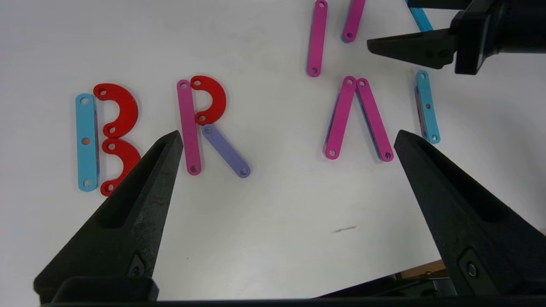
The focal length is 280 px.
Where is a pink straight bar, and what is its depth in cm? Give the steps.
Location: (182, 85)
Edges: (182, 79), (194, 175)
Size in the image = √((194 − 182)² + (175 − 79)²) = 97 px
True size ≈ 13.1 cm
Distance = focal length × true size ÷ size in the image = 280 × 13.1 ÷ 97 = 37.8 cm
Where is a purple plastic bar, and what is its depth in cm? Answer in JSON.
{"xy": [315, 56], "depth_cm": 40.9}
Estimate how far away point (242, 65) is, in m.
0.396
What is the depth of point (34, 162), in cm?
32.4
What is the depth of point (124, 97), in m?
0.351
